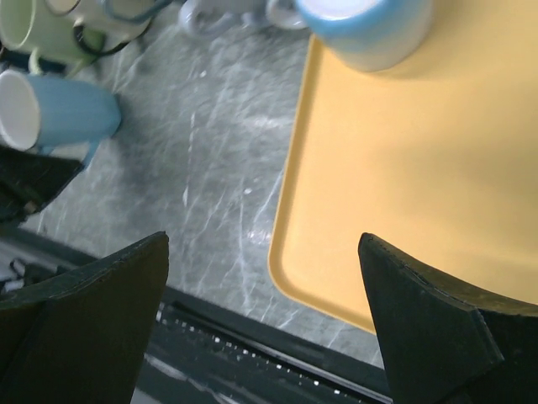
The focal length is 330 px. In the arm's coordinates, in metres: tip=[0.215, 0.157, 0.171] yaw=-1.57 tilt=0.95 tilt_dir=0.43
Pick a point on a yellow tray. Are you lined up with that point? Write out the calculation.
Yellow tray: at (415, 153)
Where the gripper would land if lowered vertically: (363, 215)
Gap right in the picture ≈ 0.042 m
Gap up in the picture ≈ 0.052 m
Picture right, in the arm's axes = (cos(yaw), sin(yaw)) = (cos(-1.57), sin(-1.57)) = (0.001, -1.000)
Picture up, in the arm's axes = (-sin(yaw), cos(yaw)) = (1.000, 0.001)
Move = gap right × picture right + gap up × picture up = 0.042 × (0.001, -1.000) + 0.052 × (1.000, 0.001) = (0.052, -0.042) m
Target = tip + move = (0.215, 0.157) + (0.052, -0.042) = (0.267, 0.115) m
Distance to move = √(0.052² + (-0.042)²) = 0.067 m
Lined up (within 0.02 m)? 0.067 ≥ 0.02, so no
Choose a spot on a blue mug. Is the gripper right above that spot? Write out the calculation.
Blue mug: at (372, 34)
Where the gripper would land if lowered vertically: (363, 215)
Gap right in the picture ≈ 0.025 m
Gap up in the picture ≈ 0.122 m
Picture right, in the arm's axes = (cos(yaw), sin(yaw)) = (cos(-1.57), sin(-1.57)) = (0.001, -1.000)
Picture up, in the arm's axes = (-sin(yaw), cos(yaw)) = (1.000, 0.001)
Move = gap right × picture right + gap up × picture up = 0.025 × (0.001, -1.000) + 0.122 × (1.000, 0.001) = (0.122, -0.025) m
Target = tip + move = (0.215, 0.157) + (0.122, -0.025) = (0.337, 0.132) m
Distance to move = √(0.122² + (-0.025)²) = 0.125 m
Lined up (within 0.02 m)? 0.125 ≥ 0.02, so no
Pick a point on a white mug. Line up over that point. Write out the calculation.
White mug: at (87, 13)
Where the gripper would land if lowered vertically: (363, 215)
Gap right in the picture ≈ -0.271 m
Gap up in the picture ≈ 0.208 m
Picture right, in the arm's axes = (cos(yaw), sin(yaw)) = (cos(-1.57), sin(-1.57)) = (0.001, -1.000)
Picture up, in the arm's axes = (-sin(yaw), cos(yaw)) = (1.000, 0.001)
Move = gap right × picture right + gap up × picture up = -0.271 × (0.001, -1.000) + 0.208 × (1.000, 0.001) = (0.208, 0.271) m
Target = tip + move = (0.215, 0.157) + (0.208, 0.271) = (0.423, 0.428) m
Distance to move = √(0.208² + 0.271²) = 0.342 m
Already lined up (within 0.02 m)? 0.342 ≥ 0.02, so no
